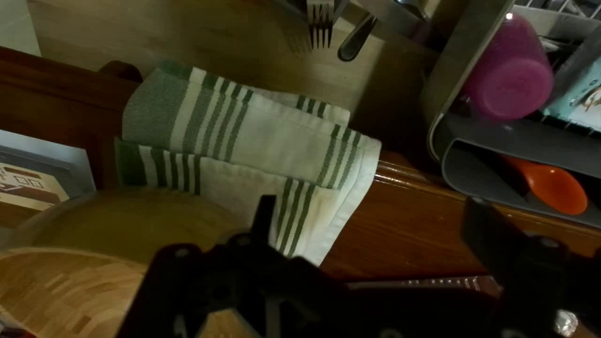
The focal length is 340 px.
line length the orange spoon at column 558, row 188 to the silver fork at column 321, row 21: 27.1 cm.
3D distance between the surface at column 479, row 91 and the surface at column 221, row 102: 22.3 cm.
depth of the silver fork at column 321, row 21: 34.9 cm.
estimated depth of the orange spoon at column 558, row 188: 30.7 cm.
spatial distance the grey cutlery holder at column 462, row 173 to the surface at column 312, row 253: 19.5 cm.
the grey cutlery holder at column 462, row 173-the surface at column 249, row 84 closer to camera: The grey cutlery holder at column 462, row 173.
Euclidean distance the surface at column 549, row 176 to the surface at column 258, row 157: 26.8 cm.
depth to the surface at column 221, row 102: 31.7 cm.
